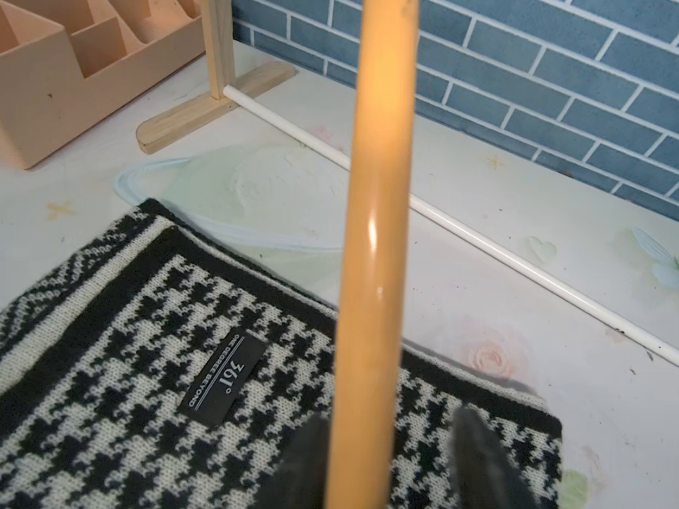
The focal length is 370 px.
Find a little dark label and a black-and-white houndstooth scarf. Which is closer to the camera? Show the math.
Little dark label: pixel (213, 390), depth: about 23.1 cm
Black-and-white houndstooth scarf: pixel (39, 431), depth: about 20.2 cm
Compare the depths: 20.2 < 23.1
Closer: black-and-white houndstooth scarf
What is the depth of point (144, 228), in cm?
28.8
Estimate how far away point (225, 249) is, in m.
0.309
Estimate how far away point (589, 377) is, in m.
0.329
